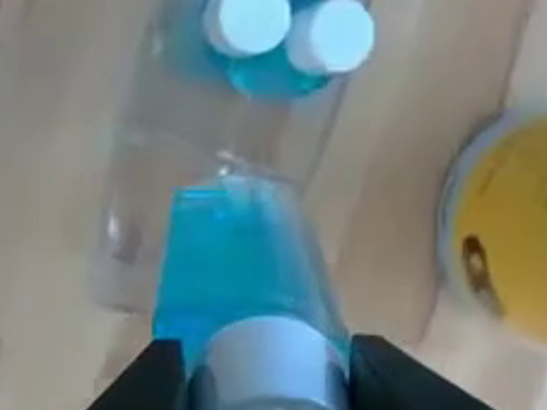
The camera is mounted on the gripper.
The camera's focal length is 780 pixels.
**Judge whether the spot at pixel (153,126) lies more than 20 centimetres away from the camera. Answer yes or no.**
yes

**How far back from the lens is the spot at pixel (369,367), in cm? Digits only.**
9.5

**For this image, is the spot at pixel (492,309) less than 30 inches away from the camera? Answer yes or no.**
yes

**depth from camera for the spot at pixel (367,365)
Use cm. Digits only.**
9.6

